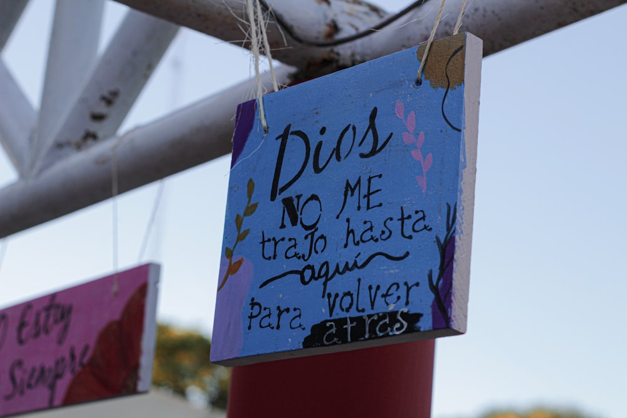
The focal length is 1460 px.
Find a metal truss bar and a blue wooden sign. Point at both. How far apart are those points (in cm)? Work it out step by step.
Metal truss bar: pixel (110, 86), depth ≈ 226.2 cm
Blue wooden sign: pixel (352, 209), depth ≈ 131.6 cm
Gap across the image ≈ 39.6 cm
Depth gap = 226.2 − 131.6 = 94.6 cm
Straight-line distance = √(gap across the image² + depth gap²) = √(39.6² + 94.6²) = 102.6 cm
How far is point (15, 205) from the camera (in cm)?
237.1
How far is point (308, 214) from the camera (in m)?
1.347
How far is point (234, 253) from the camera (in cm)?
139.8
